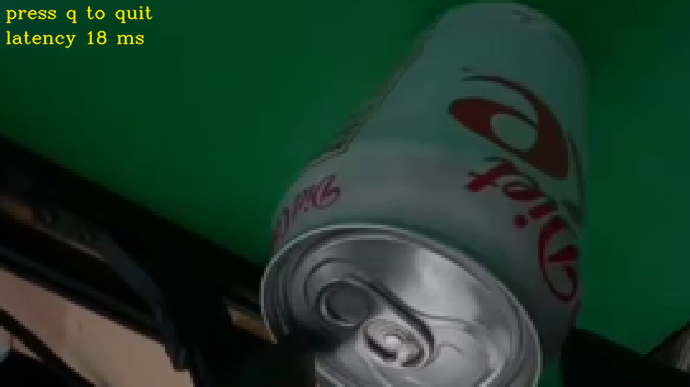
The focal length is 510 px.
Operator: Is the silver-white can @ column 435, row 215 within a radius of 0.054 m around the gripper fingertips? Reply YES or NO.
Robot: YES.
